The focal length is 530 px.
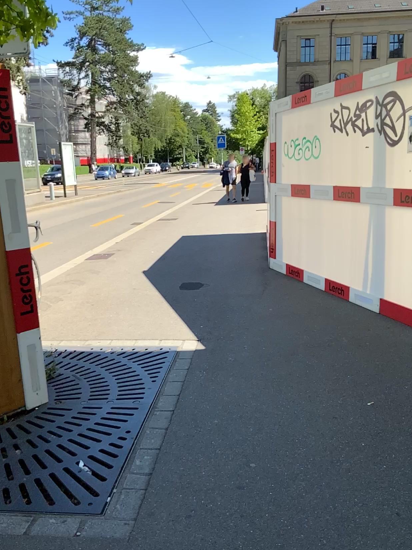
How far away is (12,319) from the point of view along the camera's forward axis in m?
3.20

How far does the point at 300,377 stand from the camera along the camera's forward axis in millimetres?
3535

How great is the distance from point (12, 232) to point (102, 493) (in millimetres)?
1581

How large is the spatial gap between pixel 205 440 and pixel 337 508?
816 millimetres

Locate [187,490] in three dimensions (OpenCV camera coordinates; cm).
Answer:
(-8, 96, 236)

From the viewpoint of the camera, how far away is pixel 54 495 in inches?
94.4

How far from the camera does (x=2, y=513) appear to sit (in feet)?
7.52

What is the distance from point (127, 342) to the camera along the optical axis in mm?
4397

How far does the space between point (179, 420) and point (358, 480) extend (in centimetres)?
106

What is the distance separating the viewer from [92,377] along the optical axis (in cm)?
378

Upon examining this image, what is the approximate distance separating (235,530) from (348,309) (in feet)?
10.5

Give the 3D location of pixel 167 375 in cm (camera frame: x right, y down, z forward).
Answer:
(-27, 71, 375)

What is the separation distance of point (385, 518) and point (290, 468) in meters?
0.50

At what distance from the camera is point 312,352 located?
13.0 ft

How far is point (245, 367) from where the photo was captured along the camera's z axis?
377 cm

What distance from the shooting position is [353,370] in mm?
3605

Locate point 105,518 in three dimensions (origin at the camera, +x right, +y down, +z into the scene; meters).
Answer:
(-0.42, 1.01, 2.21)
